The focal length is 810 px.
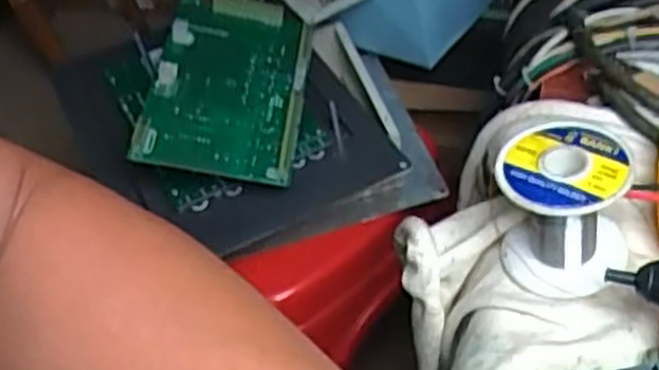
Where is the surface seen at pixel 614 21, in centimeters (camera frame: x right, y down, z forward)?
(19.1, -10.9, 52.6)

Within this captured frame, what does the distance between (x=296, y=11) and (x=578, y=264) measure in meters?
0.46

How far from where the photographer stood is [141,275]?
0.28 m

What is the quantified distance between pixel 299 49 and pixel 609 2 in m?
0.28

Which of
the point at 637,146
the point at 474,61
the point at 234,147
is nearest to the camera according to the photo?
the point at 637,146

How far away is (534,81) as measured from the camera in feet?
1.78

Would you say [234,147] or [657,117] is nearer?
[657,117]

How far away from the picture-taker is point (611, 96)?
478 millimetres

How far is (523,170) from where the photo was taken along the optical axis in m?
0.38

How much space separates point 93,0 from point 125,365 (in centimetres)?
148.7

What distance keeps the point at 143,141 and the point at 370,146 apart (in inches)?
7.21

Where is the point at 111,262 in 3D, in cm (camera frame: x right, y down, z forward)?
(-7.3, 2.7, 28.6)

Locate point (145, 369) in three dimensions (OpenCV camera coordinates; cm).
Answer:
(-5.9, 6.1, 27.3)

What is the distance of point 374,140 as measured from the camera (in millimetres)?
696

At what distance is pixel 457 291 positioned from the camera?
1.479 feet

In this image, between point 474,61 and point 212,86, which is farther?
point 474,61

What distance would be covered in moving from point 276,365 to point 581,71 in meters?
0.35

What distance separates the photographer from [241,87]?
687 mm

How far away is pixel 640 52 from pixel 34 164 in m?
0.38

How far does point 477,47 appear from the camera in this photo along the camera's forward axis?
85.2 centimetres

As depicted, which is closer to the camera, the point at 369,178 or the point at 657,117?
the point at 657,117

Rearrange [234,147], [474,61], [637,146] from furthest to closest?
1. [474,61]
2. [234,147]
3. [637,146]

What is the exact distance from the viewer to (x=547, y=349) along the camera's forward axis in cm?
37.6
